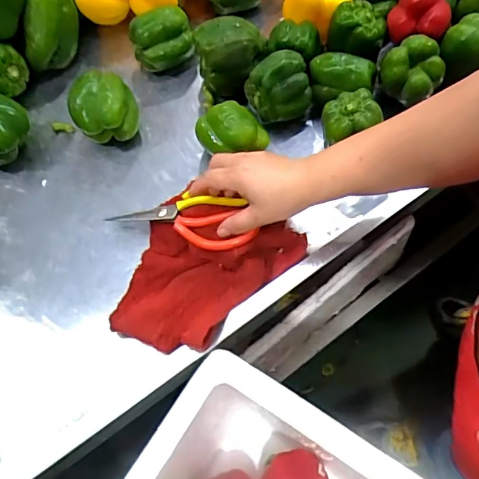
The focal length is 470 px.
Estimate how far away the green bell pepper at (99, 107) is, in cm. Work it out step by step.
Edge pixels: (102, 70), (102, 144)
Physical size ~ 9.9 cm
Size in the image = 144 - 70 = 74 px
Depth = focal length * physical size / size in the image = 470 * 9.9 / 74 = 62.9 cm
